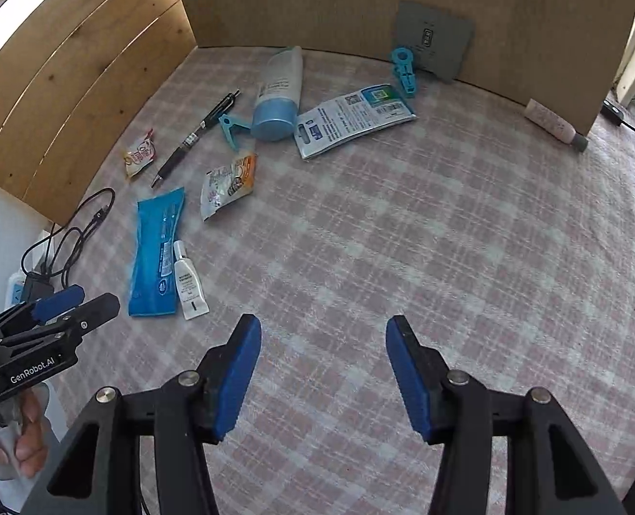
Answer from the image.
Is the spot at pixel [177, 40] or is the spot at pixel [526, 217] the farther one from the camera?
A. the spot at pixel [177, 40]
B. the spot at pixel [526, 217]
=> A.
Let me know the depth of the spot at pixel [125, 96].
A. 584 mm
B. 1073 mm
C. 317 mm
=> C.
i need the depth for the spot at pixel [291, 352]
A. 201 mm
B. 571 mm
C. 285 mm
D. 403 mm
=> A.
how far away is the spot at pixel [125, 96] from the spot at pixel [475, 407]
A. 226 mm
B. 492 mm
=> B.
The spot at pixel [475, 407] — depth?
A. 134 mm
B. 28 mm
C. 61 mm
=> C.
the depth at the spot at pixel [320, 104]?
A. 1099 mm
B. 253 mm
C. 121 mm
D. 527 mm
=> B.
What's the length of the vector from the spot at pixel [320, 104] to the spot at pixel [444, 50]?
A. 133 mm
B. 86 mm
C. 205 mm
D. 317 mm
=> A.
